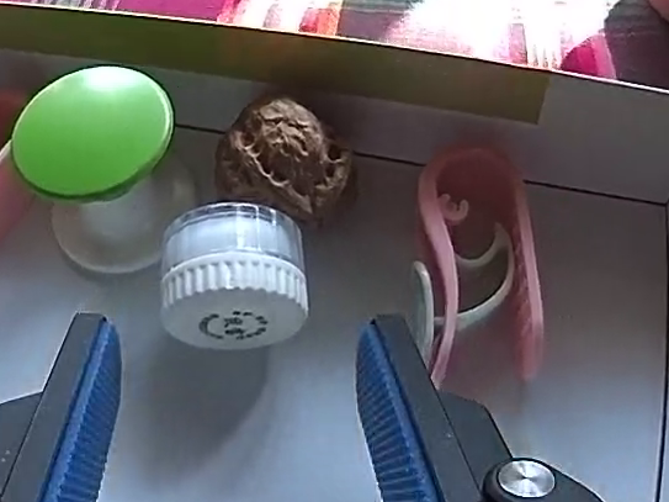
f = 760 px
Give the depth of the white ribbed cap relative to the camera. Roughly 13 centimetres.
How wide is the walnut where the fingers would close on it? Roughly 3 centimetres.
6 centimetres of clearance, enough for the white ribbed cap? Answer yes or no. Yes.
